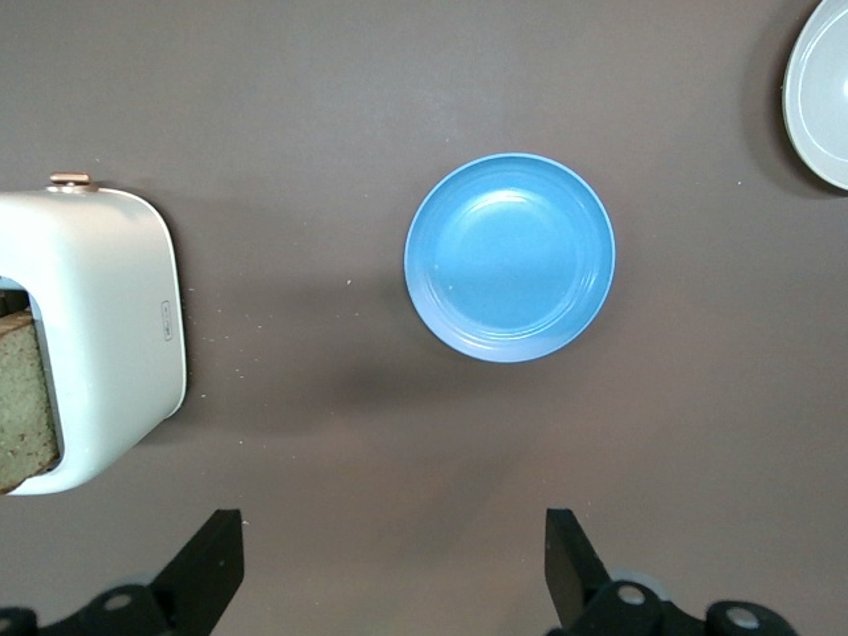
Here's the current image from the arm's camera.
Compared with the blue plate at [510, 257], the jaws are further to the left in the image.
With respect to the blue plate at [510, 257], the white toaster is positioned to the left in the frame.
